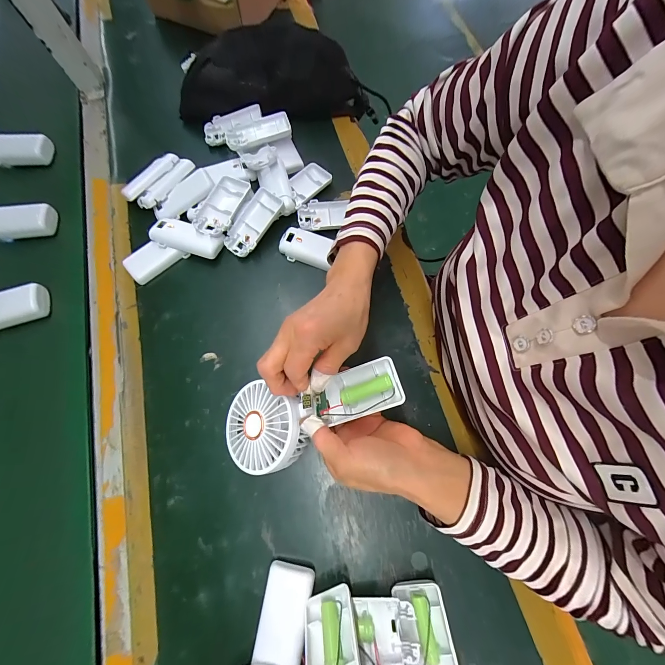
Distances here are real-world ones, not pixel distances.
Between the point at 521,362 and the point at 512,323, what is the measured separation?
3.1 centimetres

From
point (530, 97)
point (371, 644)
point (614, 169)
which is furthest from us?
point (371, 644)

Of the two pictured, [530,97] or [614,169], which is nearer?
[614,169]

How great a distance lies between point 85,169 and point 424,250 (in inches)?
45.11

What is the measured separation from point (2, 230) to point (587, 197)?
66.6 cm

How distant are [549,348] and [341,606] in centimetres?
27.7

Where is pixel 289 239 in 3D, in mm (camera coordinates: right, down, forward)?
(-59, -127, 409)

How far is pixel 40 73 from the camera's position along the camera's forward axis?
0.486 metres

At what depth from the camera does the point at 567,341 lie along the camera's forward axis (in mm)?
203

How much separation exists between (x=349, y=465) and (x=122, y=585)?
269 millimetres

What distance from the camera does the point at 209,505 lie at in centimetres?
32.0

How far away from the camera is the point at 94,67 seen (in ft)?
1.722

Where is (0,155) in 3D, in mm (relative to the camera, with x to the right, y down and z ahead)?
(-520, -276, 470)

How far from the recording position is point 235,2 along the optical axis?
0.522m

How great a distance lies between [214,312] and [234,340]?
0.046 metres

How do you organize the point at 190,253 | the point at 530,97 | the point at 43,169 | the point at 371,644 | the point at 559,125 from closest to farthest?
the point at 559,125, the point at 530,97, the point at 371,644, the point at 190,253, the point at 43,169

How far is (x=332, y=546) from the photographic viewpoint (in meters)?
0.309

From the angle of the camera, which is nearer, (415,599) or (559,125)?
(559,125)

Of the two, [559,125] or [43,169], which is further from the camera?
[43,169]

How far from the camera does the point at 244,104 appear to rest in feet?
1.579

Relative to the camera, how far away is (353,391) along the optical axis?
0.903 feet

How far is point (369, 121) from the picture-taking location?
20.31 inches

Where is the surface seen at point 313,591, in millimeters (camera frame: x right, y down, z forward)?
(-18, 243, 282)
